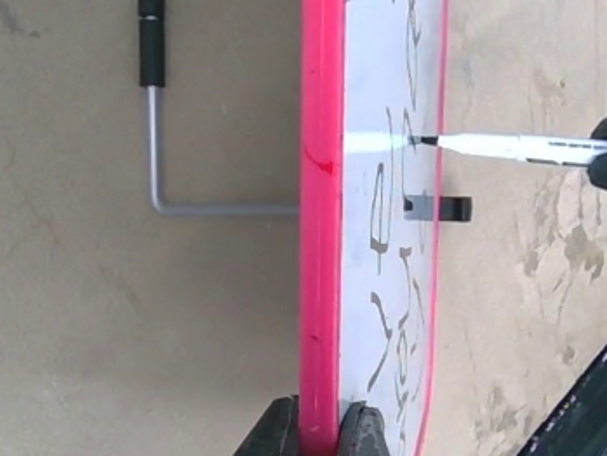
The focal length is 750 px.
Q1. Quick one: depth of the spot at x=70, y=342 (cm)?
A1. About 30.9 centimetres.

Q2. Quick one: depth of the spot at x=345, y=408 (cm)?
A2. About 12.8 centimetres.

Q3. Quick one: depth of the spot at x=56, y=201 (cm)?
A3. About 30.2 centimetres.

